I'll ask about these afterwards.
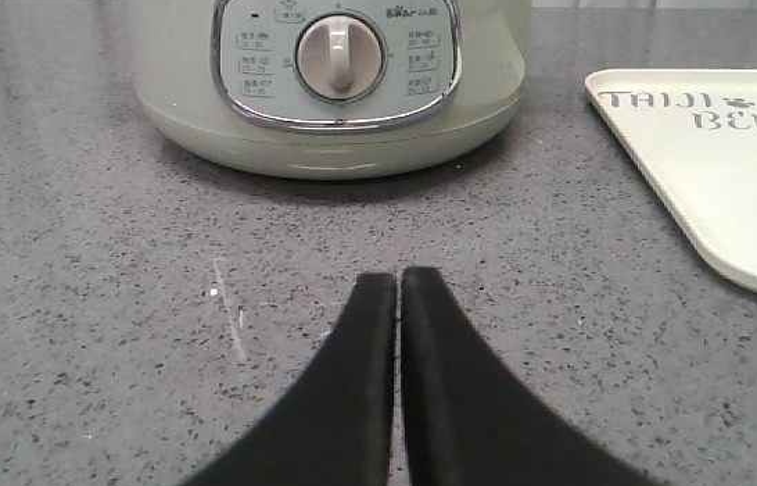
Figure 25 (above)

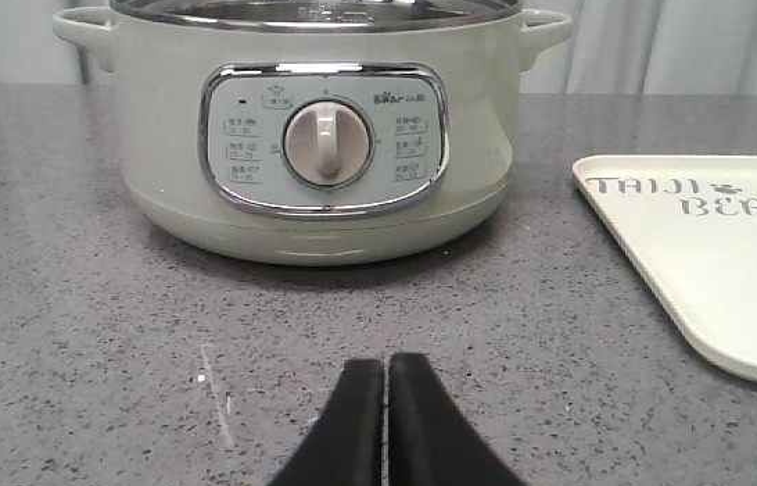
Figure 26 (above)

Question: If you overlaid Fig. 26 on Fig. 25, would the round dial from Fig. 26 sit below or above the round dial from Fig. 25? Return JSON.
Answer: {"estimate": "below"}

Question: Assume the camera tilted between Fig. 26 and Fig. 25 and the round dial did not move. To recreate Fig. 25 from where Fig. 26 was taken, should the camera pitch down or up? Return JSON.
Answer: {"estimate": "down"}

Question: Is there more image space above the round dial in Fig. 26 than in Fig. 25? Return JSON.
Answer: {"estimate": "yes"}

